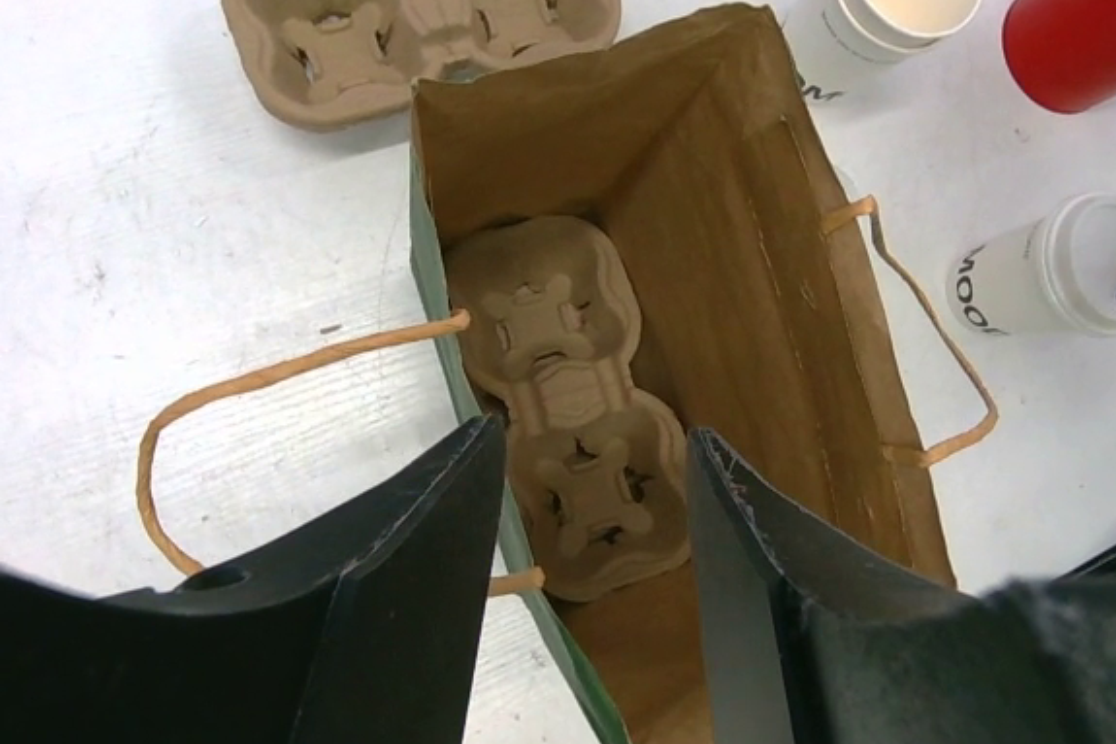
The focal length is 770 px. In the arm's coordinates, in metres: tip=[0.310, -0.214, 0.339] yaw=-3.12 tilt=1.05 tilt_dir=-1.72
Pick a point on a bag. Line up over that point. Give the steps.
Bag: pixel (674, 138)
Where the gripper would land: (466, 450)
Offset right in the image ~ 0.068 m
Offset up in the image ~ 0.130 m
Image right, in the arm's axes = (cos(yaw), sin(yaw)) = (cos(-3.12), sin(-3.12)) = (-1.000, -0.022)
Image up, in the arm's axes = (-sin(yaw), cos(yaw)) = (0.022, -1.000)
Move = offset right * image right + offset up * image up = 0.068 * (-1.000, -0.022) + 0.130 * (0.022, -1.000) = (-0.065, -0.131) m
New position = tip + move = (0.310, -0.214) + (-0.065, -0.131) = (0.245, -0.345) m
Length of the move = sqrt((-0.065)**2 + (-0.131)**2) = 0.146 m
Lined up before moving (within 0.02 m)? 0.146 >= 0.02, so no
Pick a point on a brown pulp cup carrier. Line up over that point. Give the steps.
Brown pulp cup carrier: pixel (338, 12)
Where the gripper would land: (466, 450)
Offset right in the image ~ -0.087 m
Offset up in the image ~ 0.254 m
Image right, in the arm's axes = (cos(yaw), sin(yaw)) = (cos(-3.12), sin(-3.12)) = (-1.000, -0.022)
Image up, in the arm's axes = (-sin(yaw), cos(yaw)) = (0.022, -1.000)
Move = offset right * image right + offset up * image up = -0.087 * (-1.000, -0.022) + 0.254 * (0.022, -1.000) = (0.093, -0.252) m
New position = tip + move = (0.310, -0.214) + (0.093, -0.252) = (0.403, -0.466) m
Length of the move = sqrt(0.093**2 + (-0.252)**2) = 0.269 m
Lined up before moving (within 0.02 m)? 0.269 >= 0.02, so no
